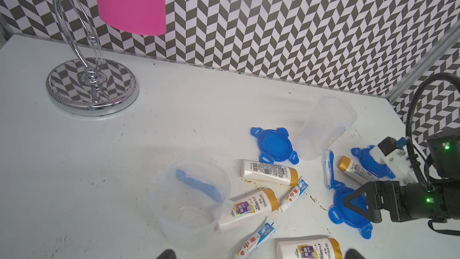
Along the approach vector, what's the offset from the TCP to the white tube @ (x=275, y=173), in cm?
26.8 cm.
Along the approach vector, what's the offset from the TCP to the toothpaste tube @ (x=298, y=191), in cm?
25.9 cm.
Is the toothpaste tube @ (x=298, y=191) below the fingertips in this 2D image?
No.
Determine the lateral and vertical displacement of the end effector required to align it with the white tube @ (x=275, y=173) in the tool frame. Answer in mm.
Right by 50 mm / down by 139 mm.
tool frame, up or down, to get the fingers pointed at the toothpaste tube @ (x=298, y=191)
Down.
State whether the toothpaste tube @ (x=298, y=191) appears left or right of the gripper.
Right.
